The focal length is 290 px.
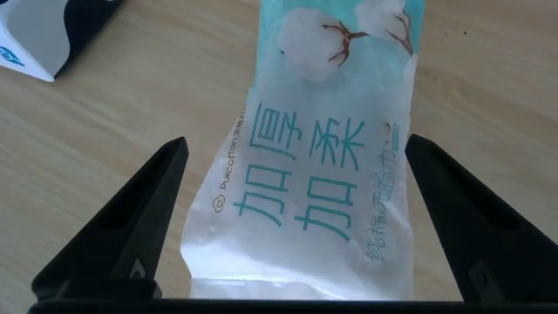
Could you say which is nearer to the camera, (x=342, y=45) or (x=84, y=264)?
(x=84, y=264)

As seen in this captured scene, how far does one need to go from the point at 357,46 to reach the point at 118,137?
0.504 ft

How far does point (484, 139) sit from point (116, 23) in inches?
10.72

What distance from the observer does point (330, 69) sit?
0.14 metres

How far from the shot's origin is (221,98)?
19.0 cm

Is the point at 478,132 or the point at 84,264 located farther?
the point at 478,132

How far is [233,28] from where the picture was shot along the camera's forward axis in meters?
0.21

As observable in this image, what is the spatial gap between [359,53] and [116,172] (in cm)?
15.7

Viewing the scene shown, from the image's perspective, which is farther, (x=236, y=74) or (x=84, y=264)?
(x=236, y=74)

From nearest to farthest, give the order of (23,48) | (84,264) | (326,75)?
(84,264) → (326,75) → (23,48)

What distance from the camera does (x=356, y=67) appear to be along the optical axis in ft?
0.46

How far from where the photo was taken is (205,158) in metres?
0.18

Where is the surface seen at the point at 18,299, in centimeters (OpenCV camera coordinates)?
(-13.6, 7.4, 15.2)

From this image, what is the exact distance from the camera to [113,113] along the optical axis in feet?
0.62

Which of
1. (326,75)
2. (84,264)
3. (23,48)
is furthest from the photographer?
(23,48)

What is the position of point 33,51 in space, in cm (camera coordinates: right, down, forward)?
(-16.5, -7.3, 19.3)

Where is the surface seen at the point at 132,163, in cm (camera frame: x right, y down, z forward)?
(-9.0, 0.3, 17.8)

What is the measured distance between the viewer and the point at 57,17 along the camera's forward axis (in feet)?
0.68

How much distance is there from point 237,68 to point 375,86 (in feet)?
0.33

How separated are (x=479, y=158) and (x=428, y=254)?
0.07 metres

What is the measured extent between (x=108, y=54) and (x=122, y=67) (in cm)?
1.8

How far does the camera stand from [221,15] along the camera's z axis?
0.22 m

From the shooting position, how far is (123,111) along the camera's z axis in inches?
7.45
